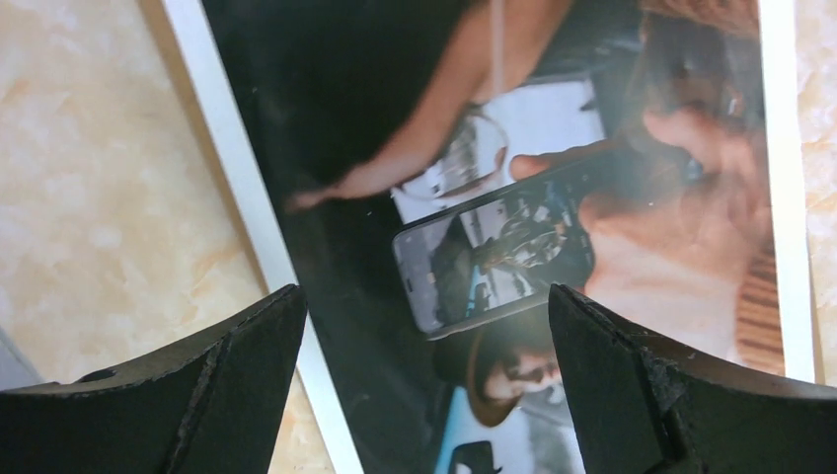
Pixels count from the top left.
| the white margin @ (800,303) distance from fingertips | 24 centimeters |
